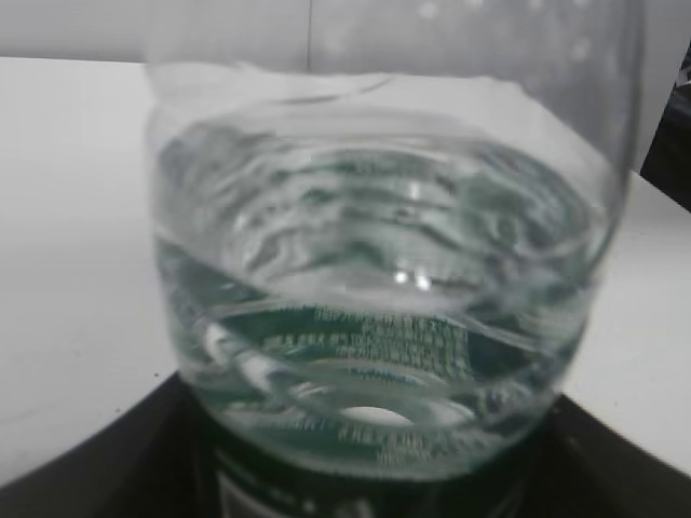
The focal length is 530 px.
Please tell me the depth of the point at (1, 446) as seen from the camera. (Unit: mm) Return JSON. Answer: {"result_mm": 144}
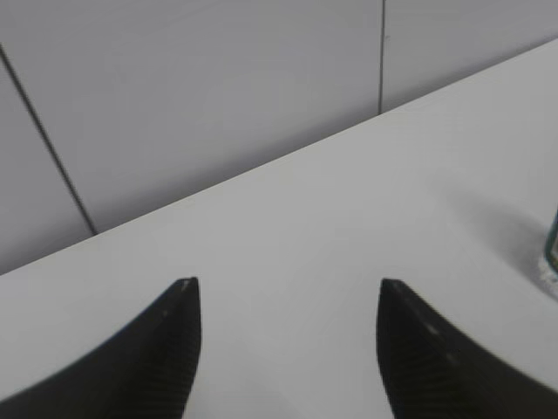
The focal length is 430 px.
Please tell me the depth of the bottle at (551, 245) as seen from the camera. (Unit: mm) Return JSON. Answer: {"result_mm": 324}
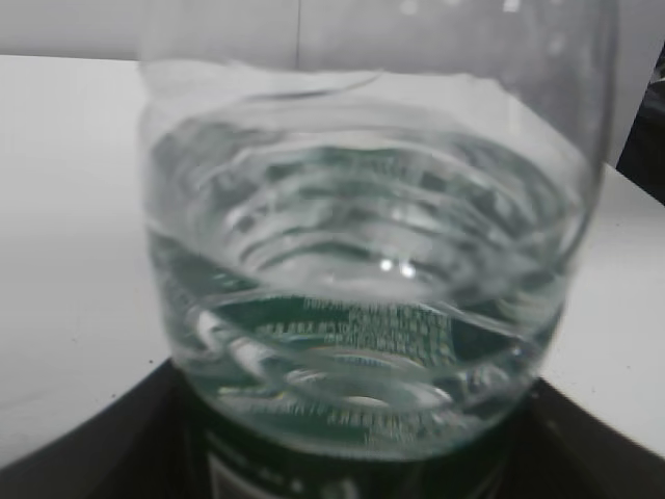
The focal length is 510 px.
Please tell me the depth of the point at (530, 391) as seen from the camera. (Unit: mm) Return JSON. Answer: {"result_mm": 90}
